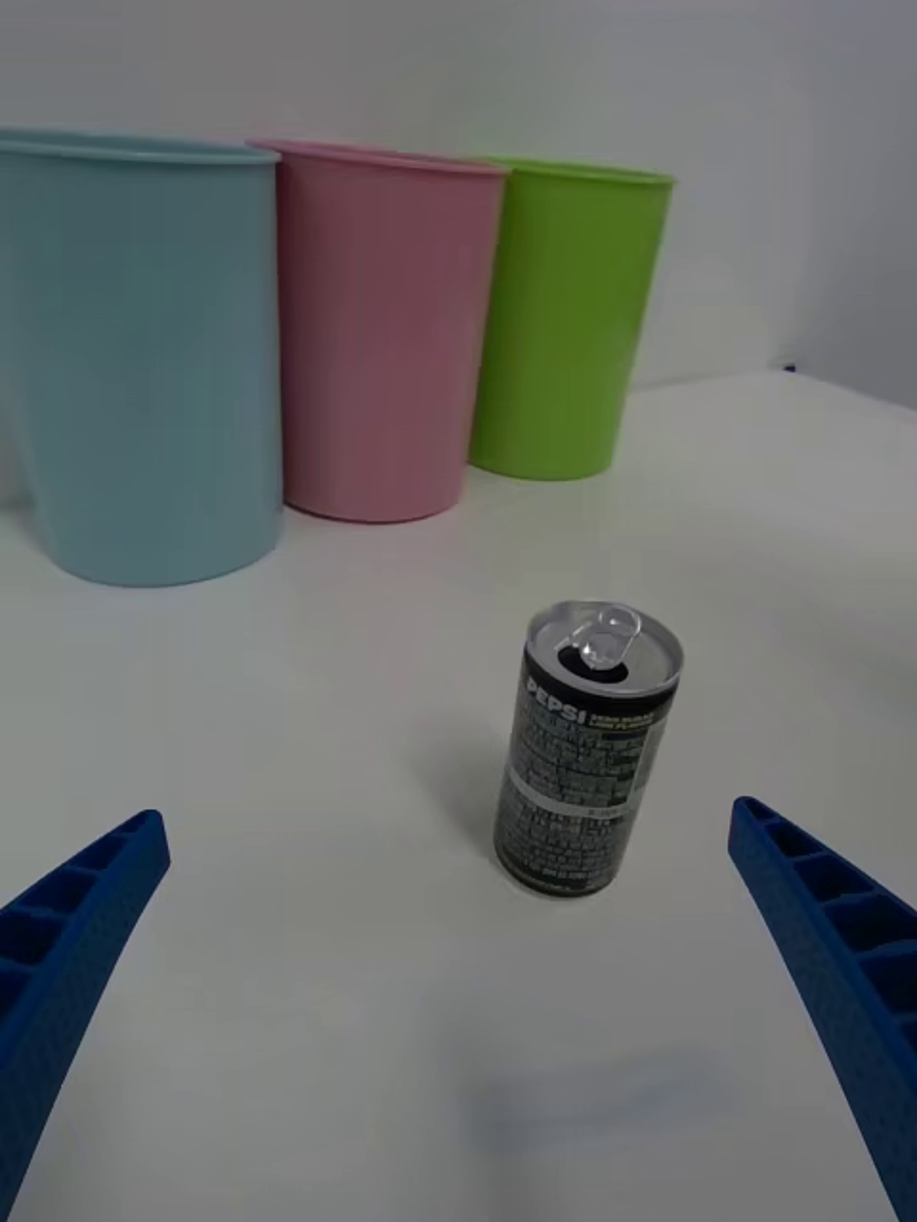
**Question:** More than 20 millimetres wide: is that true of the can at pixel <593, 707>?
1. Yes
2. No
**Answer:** 1.

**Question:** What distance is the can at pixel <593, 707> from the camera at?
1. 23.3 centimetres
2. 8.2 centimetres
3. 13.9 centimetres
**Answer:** 1.

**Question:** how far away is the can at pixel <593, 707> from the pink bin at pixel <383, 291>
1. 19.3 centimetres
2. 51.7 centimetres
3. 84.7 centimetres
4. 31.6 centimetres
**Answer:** 4.

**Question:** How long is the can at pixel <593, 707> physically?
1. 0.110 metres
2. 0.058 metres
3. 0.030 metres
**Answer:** 1.

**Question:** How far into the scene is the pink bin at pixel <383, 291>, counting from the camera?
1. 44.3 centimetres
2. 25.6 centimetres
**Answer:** 1.

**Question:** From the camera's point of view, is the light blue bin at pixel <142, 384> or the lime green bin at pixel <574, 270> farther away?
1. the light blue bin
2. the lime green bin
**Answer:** 2.

